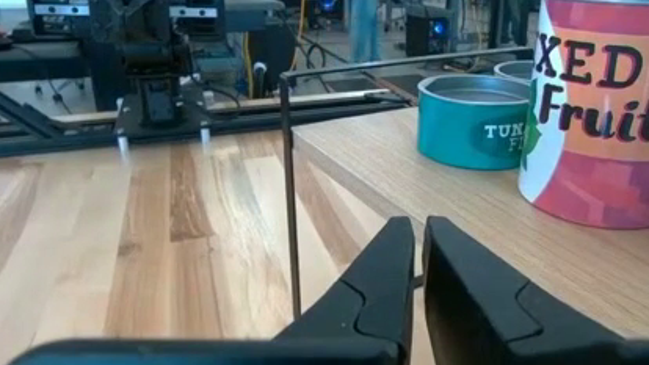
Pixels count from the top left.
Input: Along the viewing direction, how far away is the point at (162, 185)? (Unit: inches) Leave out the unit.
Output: 23.3
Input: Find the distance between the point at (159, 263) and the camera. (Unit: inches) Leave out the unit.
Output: 17.7
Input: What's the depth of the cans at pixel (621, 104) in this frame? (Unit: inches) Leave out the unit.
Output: 6.5
